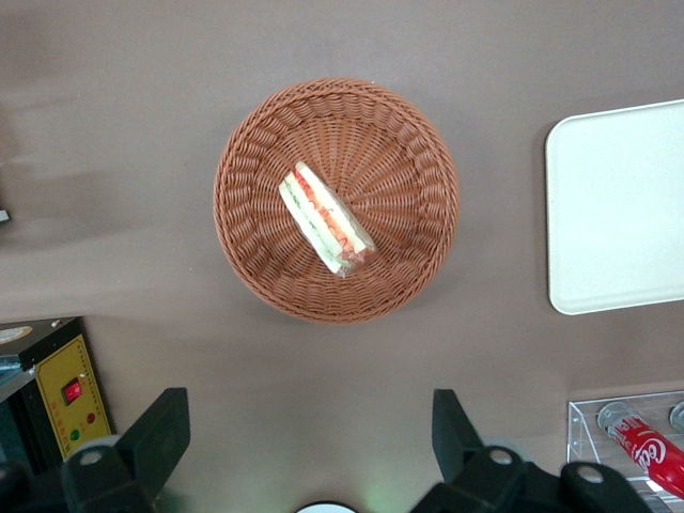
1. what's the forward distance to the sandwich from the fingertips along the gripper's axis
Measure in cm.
roughly 31 centimeters
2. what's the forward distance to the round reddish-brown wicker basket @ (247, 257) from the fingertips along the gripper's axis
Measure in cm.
roughly 37 centimeters
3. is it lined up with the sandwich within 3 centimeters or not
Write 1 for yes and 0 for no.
0
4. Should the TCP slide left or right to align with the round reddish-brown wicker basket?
left
